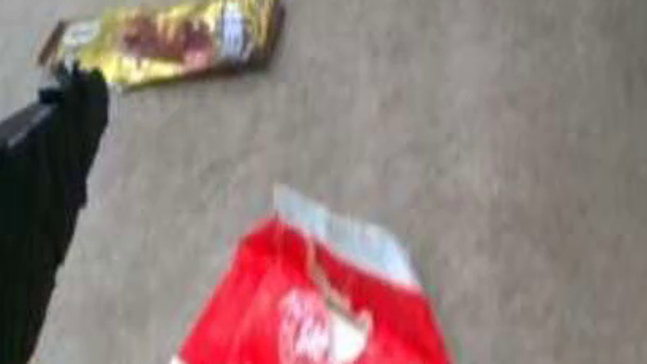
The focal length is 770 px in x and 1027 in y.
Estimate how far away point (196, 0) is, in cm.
66.9
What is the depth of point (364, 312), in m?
0.404
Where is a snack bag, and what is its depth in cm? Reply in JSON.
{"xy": [212, 34], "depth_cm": 62.0}
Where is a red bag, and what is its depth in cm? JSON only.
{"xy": [314, 350], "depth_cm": 40.0}
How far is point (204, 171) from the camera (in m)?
0.549
